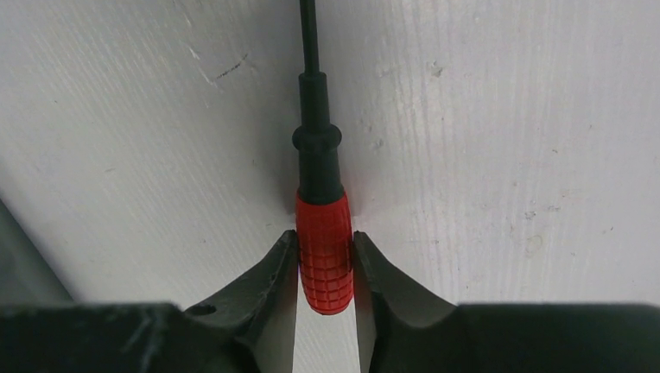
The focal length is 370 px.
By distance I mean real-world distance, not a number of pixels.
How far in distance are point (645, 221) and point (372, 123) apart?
13.3 cm

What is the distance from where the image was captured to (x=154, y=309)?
0.033 metres

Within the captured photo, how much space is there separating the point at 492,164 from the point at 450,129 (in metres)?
0.024

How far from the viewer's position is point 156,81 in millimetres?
124

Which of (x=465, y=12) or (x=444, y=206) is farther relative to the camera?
(x=444, y=206)

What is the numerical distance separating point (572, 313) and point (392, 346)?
0.106ft

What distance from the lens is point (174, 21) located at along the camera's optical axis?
114 millimetres

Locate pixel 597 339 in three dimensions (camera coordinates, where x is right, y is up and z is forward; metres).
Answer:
(0.022, -0.013, 0.030)

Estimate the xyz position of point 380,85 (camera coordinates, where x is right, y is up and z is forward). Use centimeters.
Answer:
(1.7, 3.5, 12.7)

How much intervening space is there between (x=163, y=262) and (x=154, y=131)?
68 mm

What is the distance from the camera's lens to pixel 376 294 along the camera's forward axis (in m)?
0.083

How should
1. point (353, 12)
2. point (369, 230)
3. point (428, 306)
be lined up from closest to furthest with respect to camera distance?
point (428, 306) < point (353, 12) < point (369, 230)

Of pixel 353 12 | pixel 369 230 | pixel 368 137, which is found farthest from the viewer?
pixel 369 230

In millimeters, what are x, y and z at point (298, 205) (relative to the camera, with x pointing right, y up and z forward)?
(-12, -7, 134)

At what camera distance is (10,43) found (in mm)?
116

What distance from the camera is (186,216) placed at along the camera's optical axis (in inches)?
6.11

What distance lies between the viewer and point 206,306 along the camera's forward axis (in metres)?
0.075

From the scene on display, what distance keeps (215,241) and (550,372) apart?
151 millimetres

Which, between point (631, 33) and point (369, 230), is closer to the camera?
point (631, 33)

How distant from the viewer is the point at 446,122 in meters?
0.135

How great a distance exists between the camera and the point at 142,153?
0.138 metres

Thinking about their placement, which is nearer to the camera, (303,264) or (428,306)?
(428,306)
